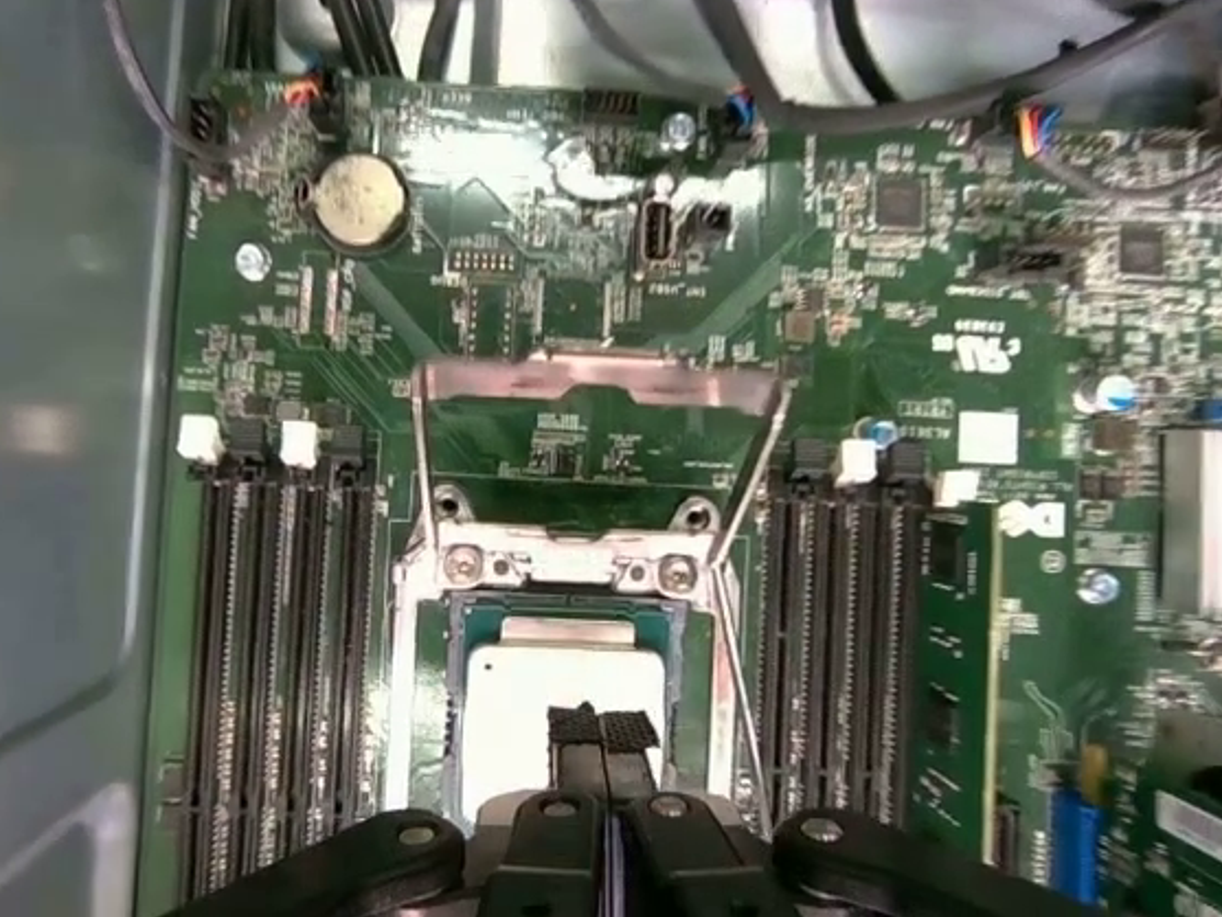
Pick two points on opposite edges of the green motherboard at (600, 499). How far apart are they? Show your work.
Actual size ≈ 22.5 cm
Opposite edges: (167, 498), (1161, 502)
Size in pixels = √((1161 - 167)² + (502 - 498)²) = 994 px
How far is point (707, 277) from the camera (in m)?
0.198
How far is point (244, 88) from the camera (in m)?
0.197
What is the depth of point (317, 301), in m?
0.195
